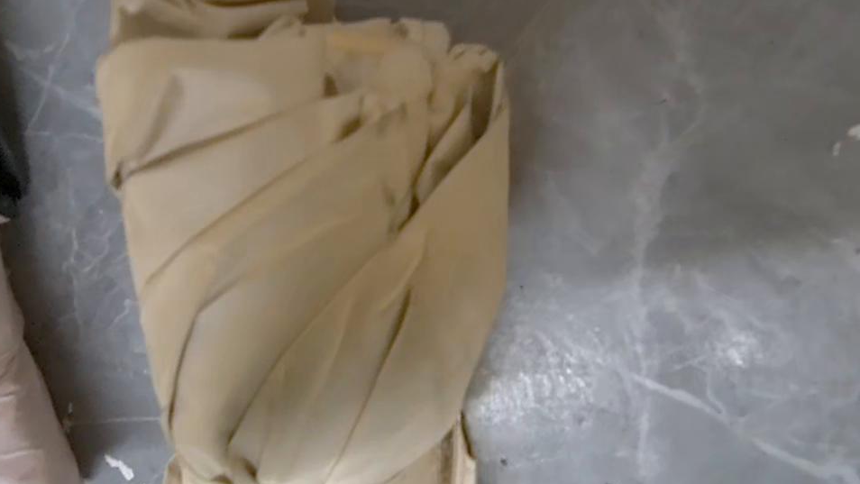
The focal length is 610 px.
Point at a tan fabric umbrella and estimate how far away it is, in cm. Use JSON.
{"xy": [305, 142], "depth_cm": 9.9}
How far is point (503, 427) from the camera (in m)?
0.16
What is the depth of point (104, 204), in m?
0.17
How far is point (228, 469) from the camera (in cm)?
10.9
